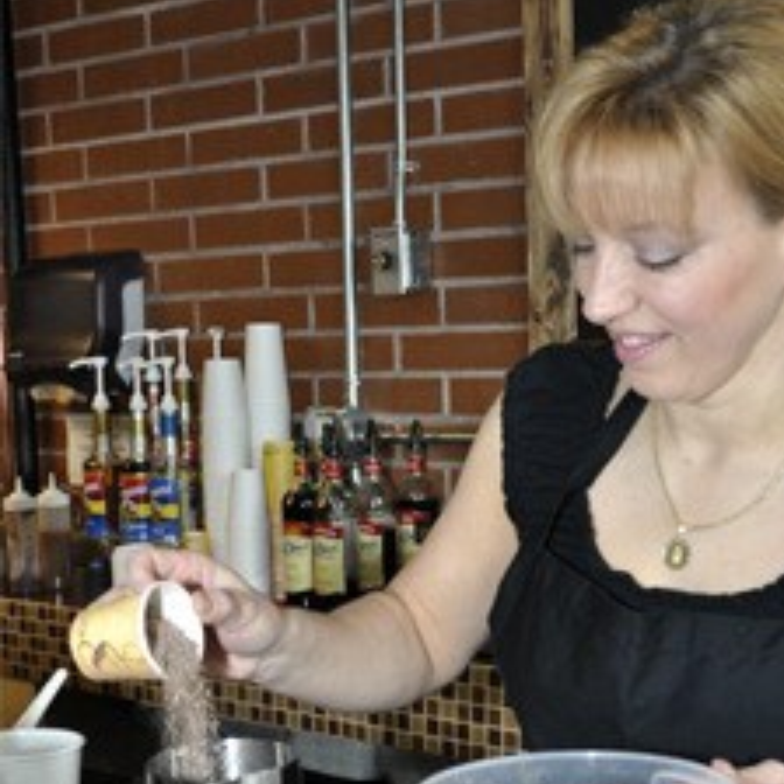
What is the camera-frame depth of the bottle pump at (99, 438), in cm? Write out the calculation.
Opposite edges: (90, 356), (100, 543)
Actual size across the view ≈ 38.3 cm
Apparent size = √((100 − 90)² + (543 − 356)²) = 187 px
Focal length ≈ 1580 px
Distance from the camera = focal length × actual size / apparent size = 1580 × 38.3 / 187 = 323.6 cm
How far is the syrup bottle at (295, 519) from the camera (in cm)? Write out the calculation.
Opposite edges: (299, 431), (295, 606)
Actual size across the view ≈ 29.8 cm
Apparent size = √((299 − 295)² + (606 − 431)²) = 175 px
Distance from the camera = focal length × actual size / apparent size = 1580 × 29.8 / 175 = 269.1 cm
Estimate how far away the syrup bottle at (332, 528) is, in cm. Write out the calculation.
Opposite edges: (330, 423), (334, 608)
Actual size across the view ≈ 31.4 cm
Apparent size = √((334 − 330)² + (608 − 423)²) = 185 px
Distance from the camera = focal length × actual size / apparent size = 1580 × 31.4 / 185 = 268.2 cm
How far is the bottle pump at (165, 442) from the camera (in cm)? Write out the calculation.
Opposite edges: (161, 362), (167, 547)
Actual size across the view ≈ 36.2 cm
Apparent size = √((167 − 161)² + (547 − 362)²) = 185 px
Distance from the camera = focal length × actual size / apparent size = 1580 × 36.2 / 185 = 309.2 cm
